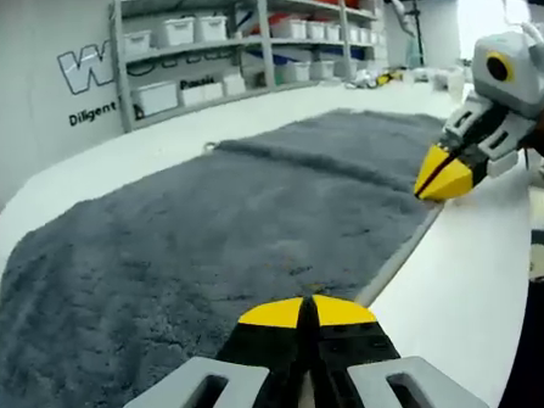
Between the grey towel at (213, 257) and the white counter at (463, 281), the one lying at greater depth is the grey towel.
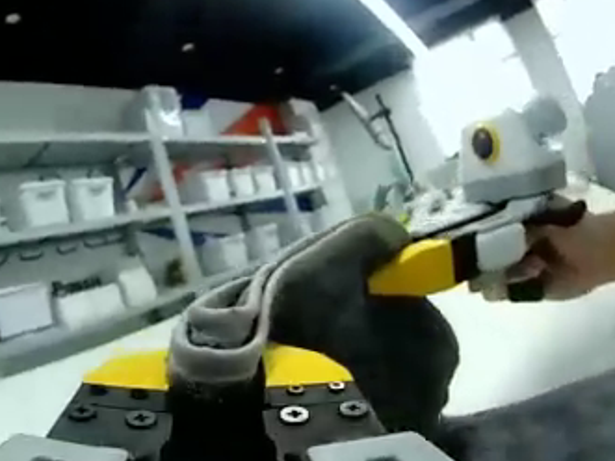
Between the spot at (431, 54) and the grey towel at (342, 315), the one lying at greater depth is the spot at (431, 54).
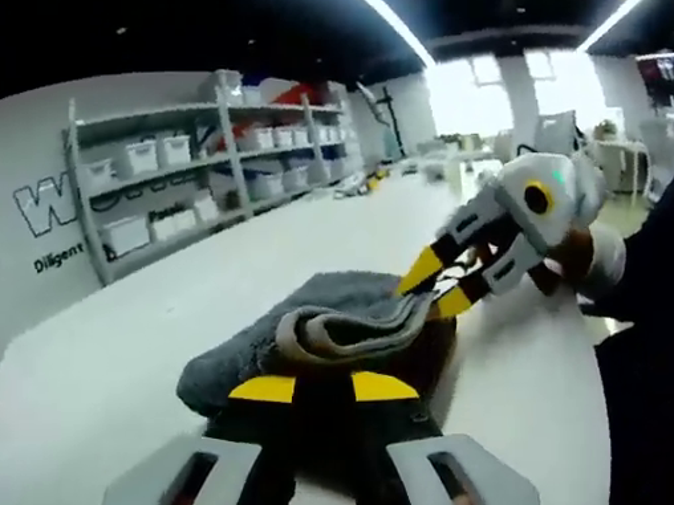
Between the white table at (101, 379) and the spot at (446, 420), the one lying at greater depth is the white table at (101, 379).
